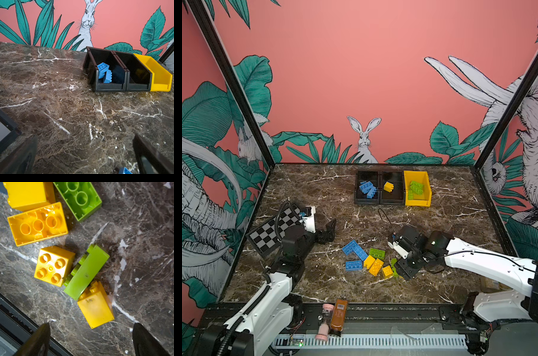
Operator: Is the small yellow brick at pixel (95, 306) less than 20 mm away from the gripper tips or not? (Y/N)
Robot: N.
